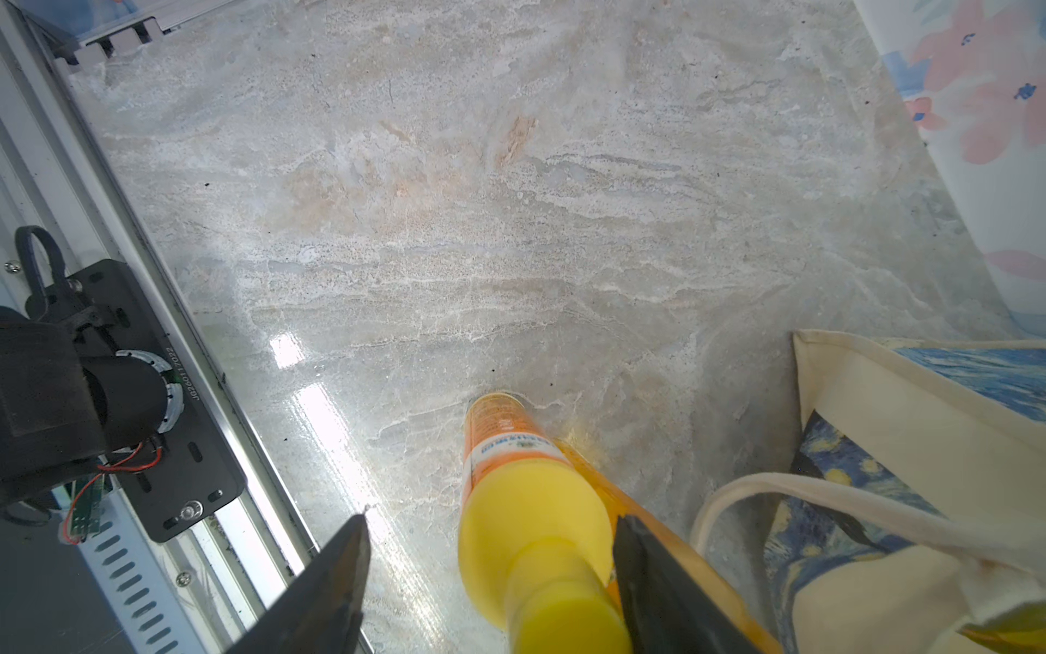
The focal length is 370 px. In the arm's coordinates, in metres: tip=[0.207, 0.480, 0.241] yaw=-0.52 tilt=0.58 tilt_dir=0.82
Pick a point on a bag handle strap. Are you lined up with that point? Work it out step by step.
Bag handle strap: at (821, 492)
Spot straight below the gripper: (486, 487)
Gap right in the picture ≈ 0.208 m
Gap up in the picture ≈ -0.027 m
Picture right, in the arm's axes = (cos(yaw), sin(yaw)) = (cos(-0.52), sin(-0.52)) = (0.868, -0.497)
Picture up, in the arm's axes = (-sin(yaw), cos(yaw)) = (0.497, 0.868)
Move = gap right × picture right + gap up × picture up = 0.208 × (0.868, -0.497) + (-0.027) × (0.497, 0.868) = (0.167, -0.127) m
New position = tip + move = (0.207, 0.480) + (0.167, -0.127) = (0.374, 0.353) m
Length of the move = √(0.167² + (-0.127)²) = 0.210 m
Lined up (within 0.02 m)? 0.210 ≥ 0.02, so no
